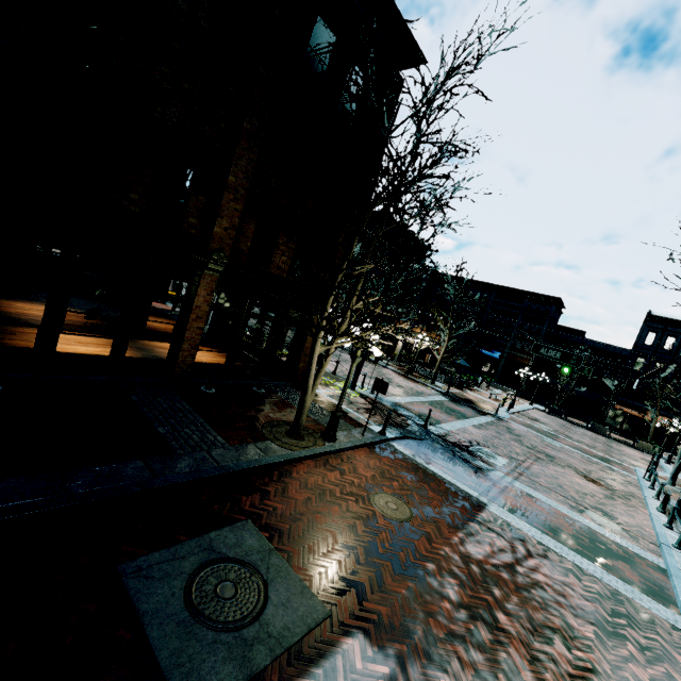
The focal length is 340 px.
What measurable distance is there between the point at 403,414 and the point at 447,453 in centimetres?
353

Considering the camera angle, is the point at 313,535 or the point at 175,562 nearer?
the point at 175,562

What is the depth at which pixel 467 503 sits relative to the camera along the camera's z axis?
30.4 feet

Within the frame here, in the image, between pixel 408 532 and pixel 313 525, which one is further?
pixel 408 532

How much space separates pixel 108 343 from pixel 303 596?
10894mm

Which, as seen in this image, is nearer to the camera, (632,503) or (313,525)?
(313,525)

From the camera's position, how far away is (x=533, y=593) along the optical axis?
6512 millimetres

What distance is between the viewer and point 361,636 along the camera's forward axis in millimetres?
4500

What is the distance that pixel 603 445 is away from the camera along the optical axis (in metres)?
26.6

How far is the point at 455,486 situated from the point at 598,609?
3.88m

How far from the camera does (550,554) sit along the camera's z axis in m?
8.08

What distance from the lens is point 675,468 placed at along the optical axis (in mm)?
19328

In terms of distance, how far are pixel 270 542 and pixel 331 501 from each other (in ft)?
6.34

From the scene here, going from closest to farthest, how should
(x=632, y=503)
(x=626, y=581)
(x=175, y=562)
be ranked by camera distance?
(x=175, y=562) < (x=626, y=581) < (x=632, y=503)

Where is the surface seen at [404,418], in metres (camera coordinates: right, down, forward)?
(2.91, 3.54, 15.39)

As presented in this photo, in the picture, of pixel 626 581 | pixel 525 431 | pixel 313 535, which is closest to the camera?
pixel 313 535

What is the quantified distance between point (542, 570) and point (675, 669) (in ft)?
7.03

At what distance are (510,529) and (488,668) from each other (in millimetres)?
4608

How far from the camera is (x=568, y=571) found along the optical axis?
25.0ft

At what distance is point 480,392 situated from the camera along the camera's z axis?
32.9 m

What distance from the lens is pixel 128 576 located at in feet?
14.0

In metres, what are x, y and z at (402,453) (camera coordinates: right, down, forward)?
(2.05, 3.74, 11.23)

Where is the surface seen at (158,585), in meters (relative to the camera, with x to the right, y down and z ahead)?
(-2.29, 3.08, 4.27)
